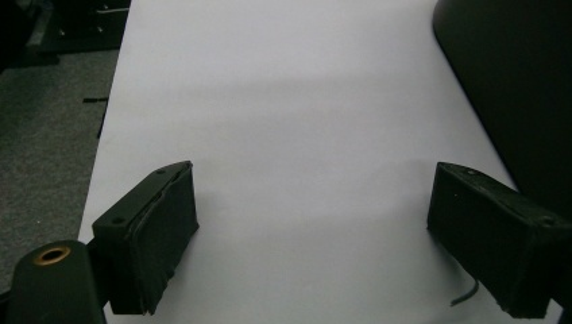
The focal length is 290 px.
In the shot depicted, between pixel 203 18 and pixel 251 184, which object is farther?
pixel 203 18

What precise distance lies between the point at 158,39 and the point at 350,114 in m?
0.14

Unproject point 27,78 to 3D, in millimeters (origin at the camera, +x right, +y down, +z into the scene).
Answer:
(-976, -313, 1101)

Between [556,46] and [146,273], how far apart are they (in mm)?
181

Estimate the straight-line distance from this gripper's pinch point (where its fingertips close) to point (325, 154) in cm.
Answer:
5.2

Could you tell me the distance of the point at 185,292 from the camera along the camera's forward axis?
0.11 meters

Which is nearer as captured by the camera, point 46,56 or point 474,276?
point 474,276

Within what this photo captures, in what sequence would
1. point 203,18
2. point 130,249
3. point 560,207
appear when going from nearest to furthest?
point 130,249
point 560,207
point 203,18

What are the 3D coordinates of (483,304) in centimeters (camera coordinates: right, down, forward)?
(7.8, 5.6, 11.3)

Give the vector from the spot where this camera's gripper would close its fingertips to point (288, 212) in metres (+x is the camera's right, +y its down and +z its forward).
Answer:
(-0.009, 0.019, 0.035)

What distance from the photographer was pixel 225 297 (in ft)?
0.42

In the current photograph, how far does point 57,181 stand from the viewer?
0.91m

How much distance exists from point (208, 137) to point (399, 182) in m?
0.11

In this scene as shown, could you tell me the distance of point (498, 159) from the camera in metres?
0.16

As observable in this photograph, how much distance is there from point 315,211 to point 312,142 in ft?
0.13

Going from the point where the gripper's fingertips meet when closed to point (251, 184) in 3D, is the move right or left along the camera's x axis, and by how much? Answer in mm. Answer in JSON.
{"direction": "left", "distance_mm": 28}

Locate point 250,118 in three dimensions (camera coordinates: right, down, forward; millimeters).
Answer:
(-20, -26, 174)

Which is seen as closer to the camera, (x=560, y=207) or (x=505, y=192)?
(x=505, y=192)

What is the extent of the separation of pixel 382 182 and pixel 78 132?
3.704 ft

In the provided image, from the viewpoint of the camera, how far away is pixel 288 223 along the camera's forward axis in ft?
0.47

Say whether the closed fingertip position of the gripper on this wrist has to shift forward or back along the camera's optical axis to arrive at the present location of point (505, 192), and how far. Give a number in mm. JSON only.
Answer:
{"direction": "back", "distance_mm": 27}

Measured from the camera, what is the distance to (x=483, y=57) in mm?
164

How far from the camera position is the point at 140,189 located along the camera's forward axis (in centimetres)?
8.6

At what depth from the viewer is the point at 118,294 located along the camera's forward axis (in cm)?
7.2

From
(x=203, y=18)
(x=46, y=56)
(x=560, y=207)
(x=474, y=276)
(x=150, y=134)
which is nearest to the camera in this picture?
(x=474, y=276)

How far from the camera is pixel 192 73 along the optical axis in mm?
191

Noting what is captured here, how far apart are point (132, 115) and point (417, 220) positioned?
0.17m
